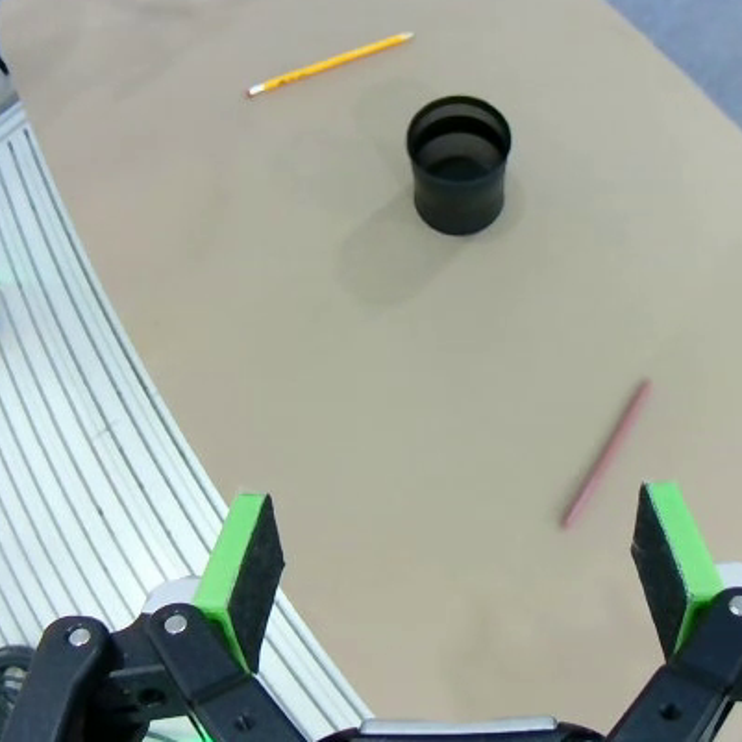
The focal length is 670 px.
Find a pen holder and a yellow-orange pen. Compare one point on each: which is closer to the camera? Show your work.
Pen holder: at (459, 139), depth: about 56.6 cm
Yellow-orange pen: at (402, 37), depth: about 65.9 cm
Comparison: 56.6 < 65.9
Answer: pen holder
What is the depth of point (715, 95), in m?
1.76
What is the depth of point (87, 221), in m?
0.61
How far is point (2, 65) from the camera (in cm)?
167.0
